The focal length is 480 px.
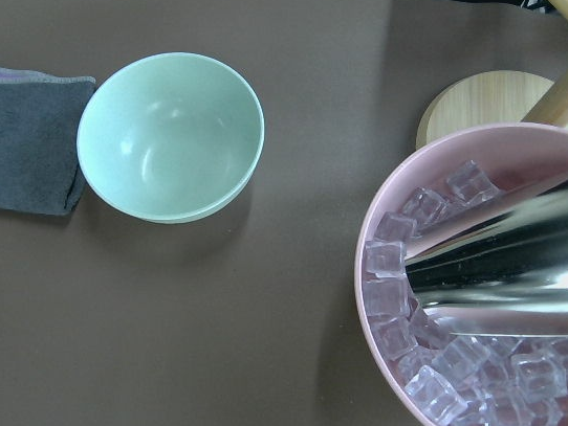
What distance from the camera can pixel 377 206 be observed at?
28.6 cm

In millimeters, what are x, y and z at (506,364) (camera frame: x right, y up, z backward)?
(131, -90, -289)

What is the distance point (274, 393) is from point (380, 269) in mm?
123

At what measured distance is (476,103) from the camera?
1.319 ft

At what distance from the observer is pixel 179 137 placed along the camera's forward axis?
0.389 m

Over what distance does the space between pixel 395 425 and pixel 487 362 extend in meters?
0.083

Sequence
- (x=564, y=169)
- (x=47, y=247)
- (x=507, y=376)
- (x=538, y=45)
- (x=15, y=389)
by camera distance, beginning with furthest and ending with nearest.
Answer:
(x=538, y=45)
(x=47, y=247)
(x=15, y=389)
(x=564, y=169)
(x=507, y=376)

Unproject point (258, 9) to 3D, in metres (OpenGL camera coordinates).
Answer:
(-0.024, 0.188, -0.448)

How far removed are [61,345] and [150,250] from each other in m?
0.093

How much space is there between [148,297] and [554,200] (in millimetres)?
275

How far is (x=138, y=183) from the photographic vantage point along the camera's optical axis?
1.213 feet

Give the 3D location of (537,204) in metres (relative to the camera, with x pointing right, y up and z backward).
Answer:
(0.143, 0.005, -0.279)

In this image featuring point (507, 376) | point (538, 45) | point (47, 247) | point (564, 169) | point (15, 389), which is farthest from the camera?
point (538, 45)

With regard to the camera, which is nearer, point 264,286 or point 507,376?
point 507,376

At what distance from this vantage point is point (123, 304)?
35.8 cm

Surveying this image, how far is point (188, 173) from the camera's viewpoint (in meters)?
0.380

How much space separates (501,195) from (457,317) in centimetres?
8.4

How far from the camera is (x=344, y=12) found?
446mm

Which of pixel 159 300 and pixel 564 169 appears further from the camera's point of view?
pixel 159 300

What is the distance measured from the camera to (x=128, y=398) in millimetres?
336

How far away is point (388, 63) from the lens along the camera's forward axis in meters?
0.428

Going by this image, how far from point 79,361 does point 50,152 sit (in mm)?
170

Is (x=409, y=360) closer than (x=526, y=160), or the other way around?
(x=409, y=360)
